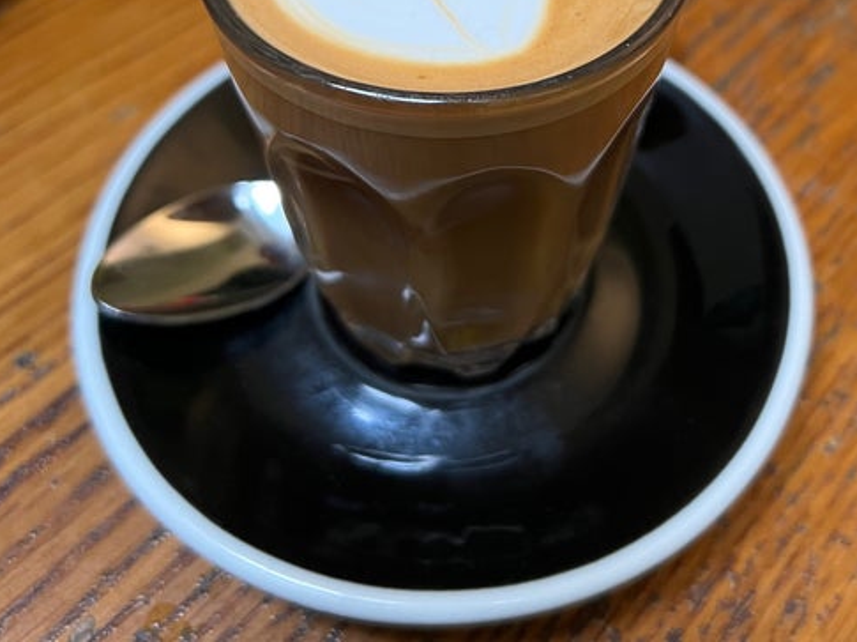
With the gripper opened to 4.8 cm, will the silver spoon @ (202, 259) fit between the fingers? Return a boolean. True
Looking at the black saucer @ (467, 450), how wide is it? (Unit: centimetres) 12.3 cm
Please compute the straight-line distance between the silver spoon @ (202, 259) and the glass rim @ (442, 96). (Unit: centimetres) 7.9 cm
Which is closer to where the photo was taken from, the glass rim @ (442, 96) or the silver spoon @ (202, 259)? The glass rim
